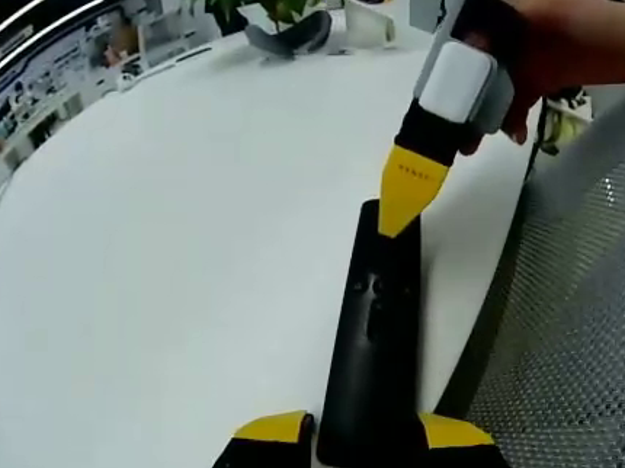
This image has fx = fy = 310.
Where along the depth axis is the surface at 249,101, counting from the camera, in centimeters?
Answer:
39.0
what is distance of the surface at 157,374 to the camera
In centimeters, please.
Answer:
14.9
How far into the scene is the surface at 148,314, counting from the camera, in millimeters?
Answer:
178
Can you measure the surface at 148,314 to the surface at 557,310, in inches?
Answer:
9.6
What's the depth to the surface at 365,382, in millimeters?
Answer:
115
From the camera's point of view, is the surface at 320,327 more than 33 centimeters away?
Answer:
No.
